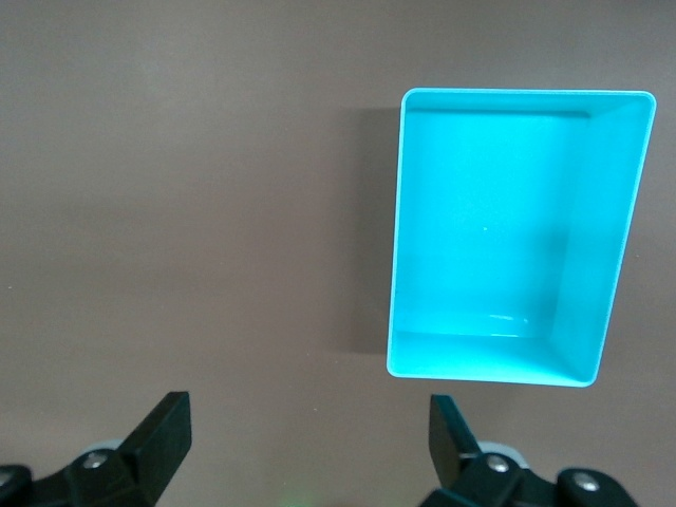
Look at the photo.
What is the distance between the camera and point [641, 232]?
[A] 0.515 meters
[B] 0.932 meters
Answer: [A] 0.515 meters
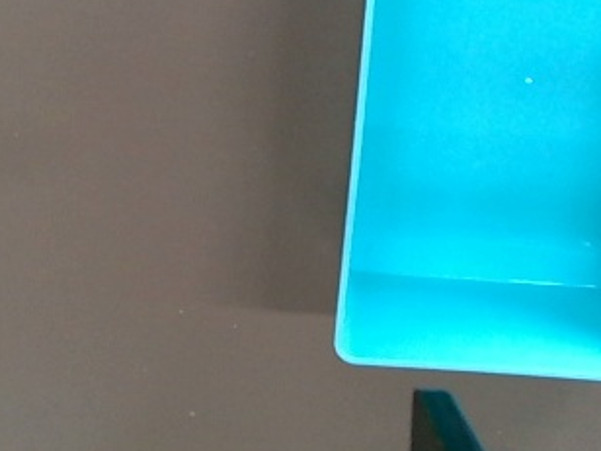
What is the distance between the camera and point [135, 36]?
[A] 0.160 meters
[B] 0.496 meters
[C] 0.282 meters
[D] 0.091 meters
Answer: [B] 0.496 meters
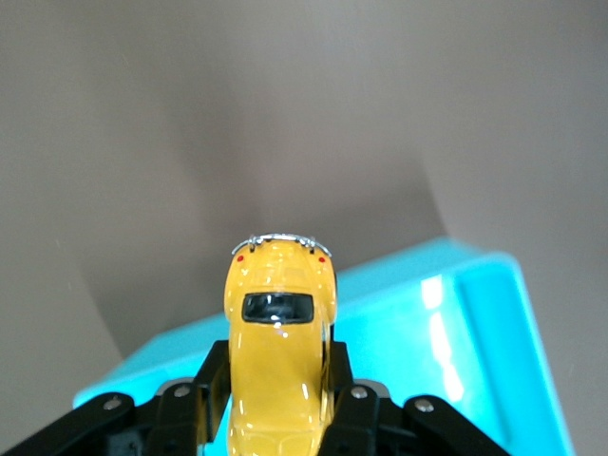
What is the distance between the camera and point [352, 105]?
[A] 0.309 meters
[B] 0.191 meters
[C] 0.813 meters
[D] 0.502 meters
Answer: [A] 0.309 meters
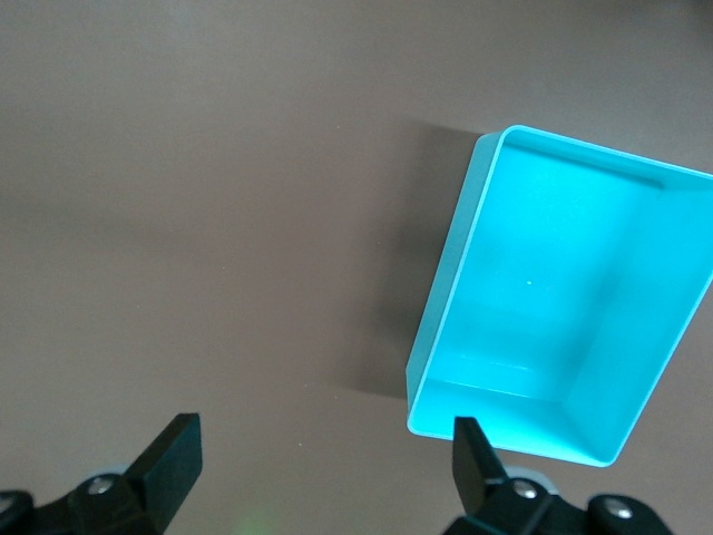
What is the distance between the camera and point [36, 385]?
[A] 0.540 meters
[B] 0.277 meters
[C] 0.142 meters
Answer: [A] 0.540 meters
